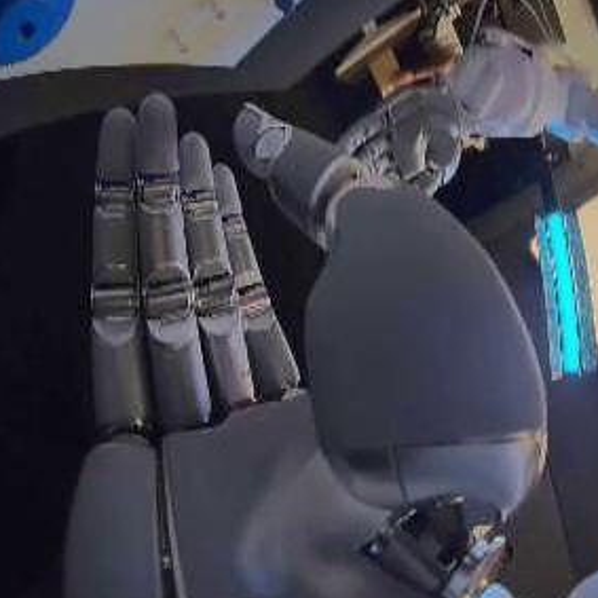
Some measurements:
Question: Guess how far the surface at column 106, row 45 is from the lens. Answer in mm. A rough figure will do. Leave out the unit.
Answer: 144

Question: Does the surface at column 442, row 11 or the surface at column 77, row 41 sit farther from the camera?
Answer: surface at column 442, row 11

Question: the surface at column 140, row 55 vs the surface at column 91, row 20, which is further away
Answer: surface at column 140, row 55

